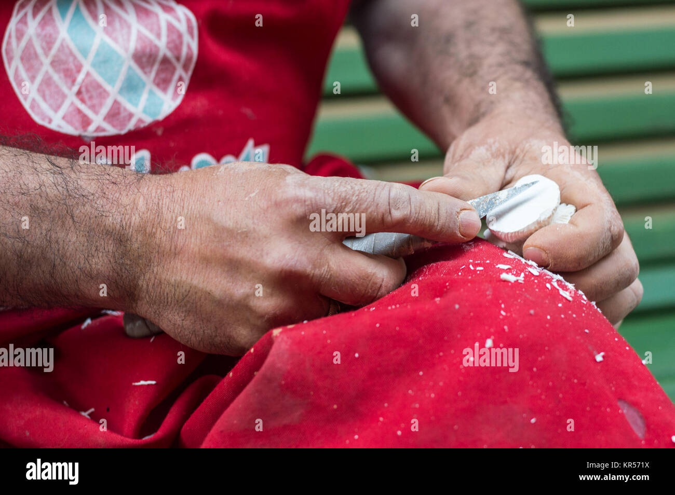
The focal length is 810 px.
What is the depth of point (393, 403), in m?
0.37
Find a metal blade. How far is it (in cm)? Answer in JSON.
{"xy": [497, 198], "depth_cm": 44.5}
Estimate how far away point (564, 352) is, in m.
0.37
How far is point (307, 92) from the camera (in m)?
0.59
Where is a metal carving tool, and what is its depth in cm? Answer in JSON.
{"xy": [418, 243], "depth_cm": 42.5}
